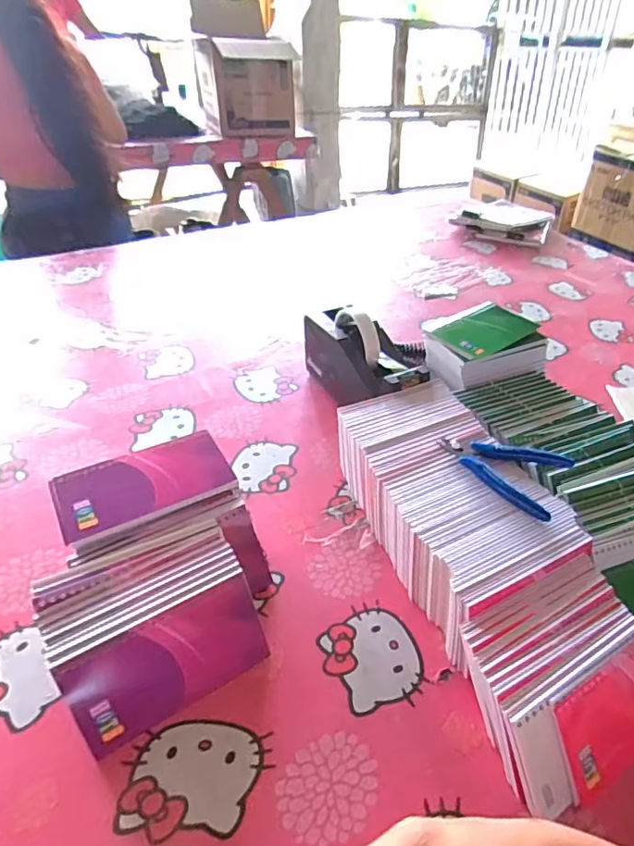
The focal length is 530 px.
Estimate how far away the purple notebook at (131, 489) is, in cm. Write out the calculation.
Edges: (56, 516), (225, 459)
Physical size ≈ 15.0 cm
Size in pixels = √((225 - 56)² + (516 - 459)²) = 178 px
Distance = focal length × physical size / size in pixels = 530 × 15.0 / 178 = 44.7 cm
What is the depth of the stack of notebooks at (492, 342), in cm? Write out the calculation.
Edges: (425, 361), (543, 334)
Physical size ≈ 15.2 cm
Size in pixels = √((543 - 425)² + (361 - 334)²) = 121 px
Distance = focal length × physical size / size in pixels = 530 × 15.2 / 121 = 66.6 cm
